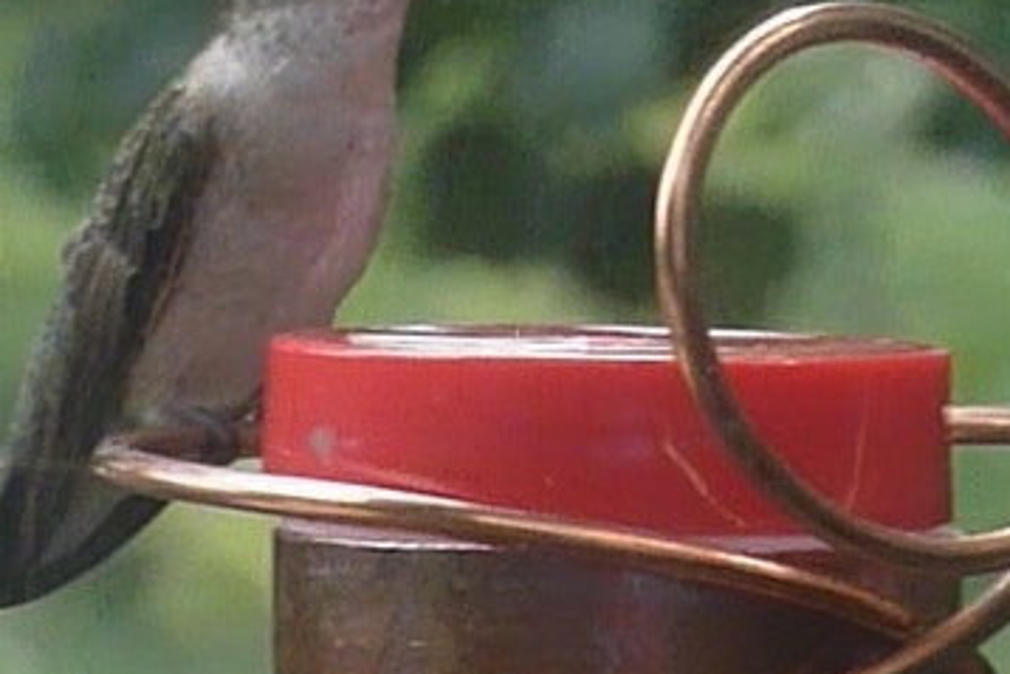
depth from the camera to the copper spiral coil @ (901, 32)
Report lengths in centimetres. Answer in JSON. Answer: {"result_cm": 38.4}
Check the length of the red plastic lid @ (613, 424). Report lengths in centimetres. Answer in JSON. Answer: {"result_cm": 4.7}
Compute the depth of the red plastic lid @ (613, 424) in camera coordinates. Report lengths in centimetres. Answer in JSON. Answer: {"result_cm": 37.6}
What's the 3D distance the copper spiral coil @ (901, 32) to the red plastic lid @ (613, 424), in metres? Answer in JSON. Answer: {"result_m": 0.035}
